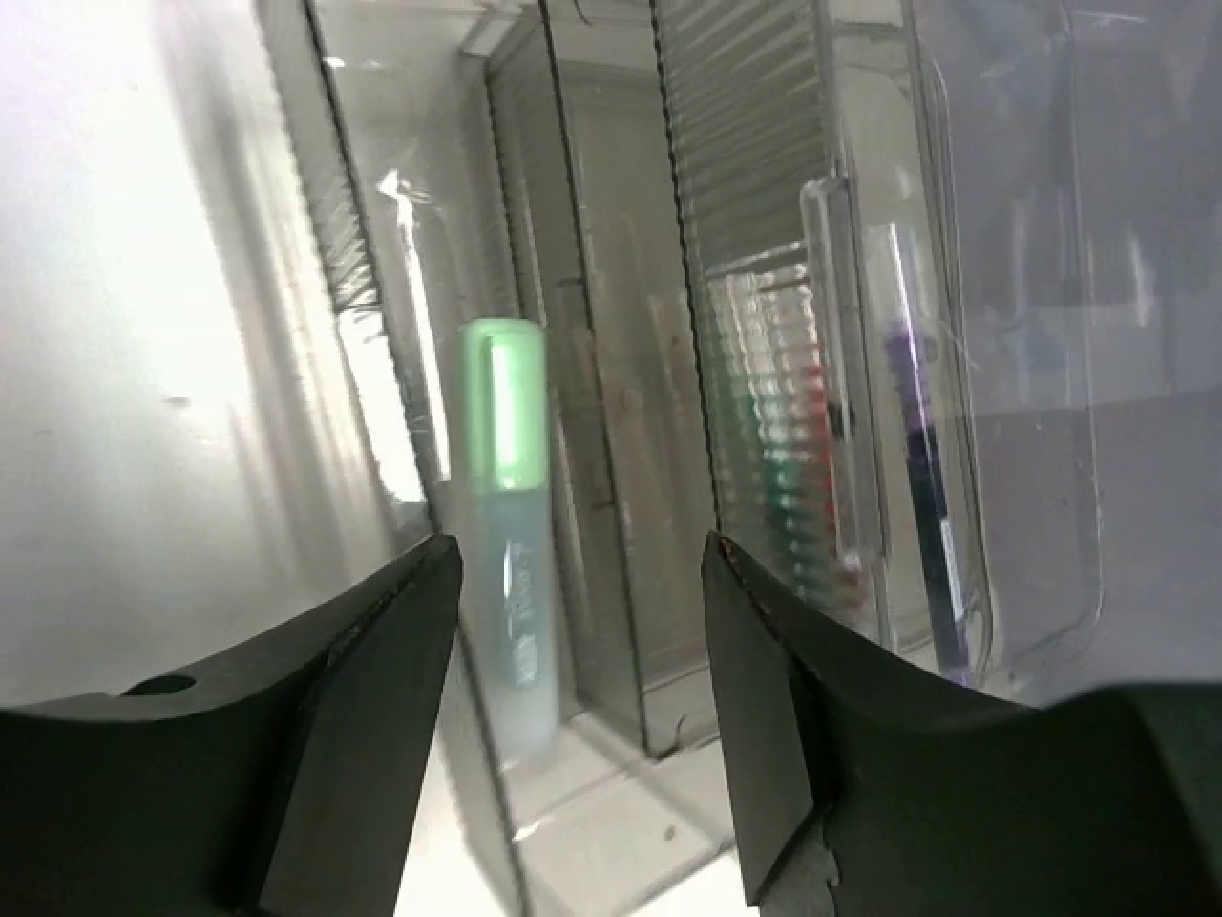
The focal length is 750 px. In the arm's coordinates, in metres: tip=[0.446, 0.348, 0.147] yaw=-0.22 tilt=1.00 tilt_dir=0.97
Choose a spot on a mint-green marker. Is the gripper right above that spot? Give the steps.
Mint-green marker: at (506, 469)
Where the gripper would land: (485, 534)
Error right in the picture ≈ 0.004 m
Error up in the picture ≈ 0.017 m
Picture right, in the arm's axes = (cos(yaw), sin(yaw)) = (cos(-0.22), sin(-0.22)) = (0.976, -0.218)
Picture up, in the arm's axes = (-sin(yaw), cos(yaw)) = (0.218, 0.976)
Move = error right × picture right + error up × picture up = 0.004 × (0.976, -0.218) + 0.017 × (0.218, 0.976) = (0.008, 0.016) m
Goal = tip + move = (0.446, 0.348) + (0.008, 0.016) = (0.454, 0.364) m
Distance to move = √(0.008² + 0.016²) = 0.018 m
Lined up (within 0.02 m)? 0.018 < 0.02, so yes
